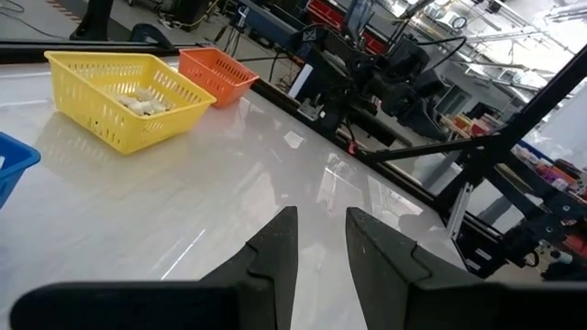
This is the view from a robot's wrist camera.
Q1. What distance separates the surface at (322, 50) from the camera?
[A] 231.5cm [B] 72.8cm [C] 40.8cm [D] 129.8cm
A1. [B] 72.8cm

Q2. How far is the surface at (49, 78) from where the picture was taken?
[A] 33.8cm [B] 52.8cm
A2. [A] 33.8cm

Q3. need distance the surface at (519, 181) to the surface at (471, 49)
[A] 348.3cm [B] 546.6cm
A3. [A] 348.3cm

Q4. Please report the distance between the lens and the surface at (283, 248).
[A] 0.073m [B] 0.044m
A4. [A] 0.073m

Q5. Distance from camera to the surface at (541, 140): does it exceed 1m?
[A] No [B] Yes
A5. [B] Yes

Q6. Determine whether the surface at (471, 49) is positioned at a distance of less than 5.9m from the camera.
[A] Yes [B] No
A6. [A] Yes

